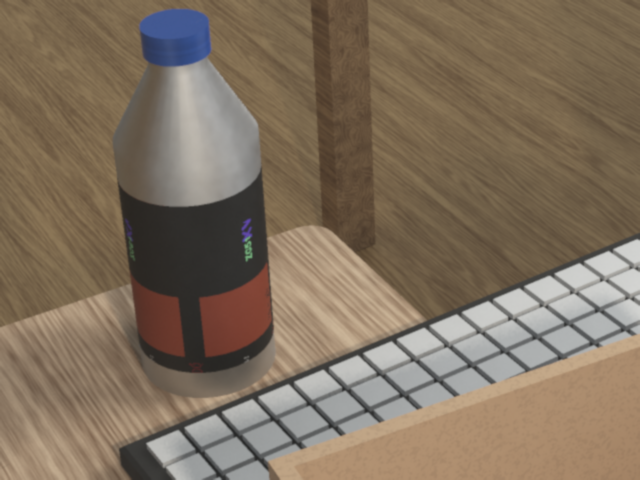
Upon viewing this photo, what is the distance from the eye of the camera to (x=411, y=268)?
7.382 feet

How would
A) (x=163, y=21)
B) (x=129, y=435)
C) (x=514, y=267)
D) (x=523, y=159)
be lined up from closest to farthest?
(x=163, y=21) → (x=129, y=435) → (x=514, y=267) → (x=523, y=159)

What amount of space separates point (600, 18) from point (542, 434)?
2389 mm

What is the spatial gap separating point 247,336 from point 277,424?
51 mm

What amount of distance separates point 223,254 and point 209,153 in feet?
0.168

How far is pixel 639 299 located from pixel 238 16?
2.246 m

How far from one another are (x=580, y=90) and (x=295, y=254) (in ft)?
6.148

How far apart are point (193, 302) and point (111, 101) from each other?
79.31 inches

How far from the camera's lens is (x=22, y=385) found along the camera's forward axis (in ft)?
2.550

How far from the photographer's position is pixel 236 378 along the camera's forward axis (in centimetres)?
76.1

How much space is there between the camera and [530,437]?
58.2cm

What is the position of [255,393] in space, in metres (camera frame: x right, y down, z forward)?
(-0.030, 0.071, 0.741)

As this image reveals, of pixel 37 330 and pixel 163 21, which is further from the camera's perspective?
pixel 37 330

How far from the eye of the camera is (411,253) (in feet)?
7.485

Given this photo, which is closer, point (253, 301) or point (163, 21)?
point (163, 21)

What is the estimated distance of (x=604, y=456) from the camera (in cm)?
60.5

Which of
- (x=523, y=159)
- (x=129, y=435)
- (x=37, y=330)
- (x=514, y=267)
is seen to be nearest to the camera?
(x=129, y=435)

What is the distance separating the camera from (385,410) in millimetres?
722

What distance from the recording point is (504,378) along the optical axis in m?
0.737

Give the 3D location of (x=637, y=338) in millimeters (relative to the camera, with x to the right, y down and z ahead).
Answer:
(116, 36, 588)

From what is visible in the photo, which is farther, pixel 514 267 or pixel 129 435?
pixel 514 267

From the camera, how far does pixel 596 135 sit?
8.325 feet

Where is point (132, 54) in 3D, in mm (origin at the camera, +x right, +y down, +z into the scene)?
(-332, -329, 2854)
